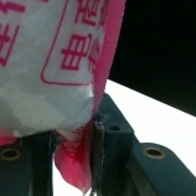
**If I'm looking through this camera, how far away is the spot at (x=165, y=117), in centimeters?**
Looks like 30.4 cm.

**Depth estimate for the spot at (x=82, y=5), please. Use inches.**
2.4 in from the camera.

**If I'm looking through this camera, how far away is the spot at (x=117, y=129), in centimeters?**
I'd estimate 7.9 cm.

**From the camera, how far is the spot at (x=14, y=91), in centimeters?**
Close to 6.1 cm.

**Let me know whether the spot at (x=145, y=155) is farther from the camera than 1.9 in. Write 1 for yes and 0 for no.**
1

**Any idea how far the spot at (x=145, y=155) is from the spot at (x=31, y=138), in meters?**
Close to 0.031 m.

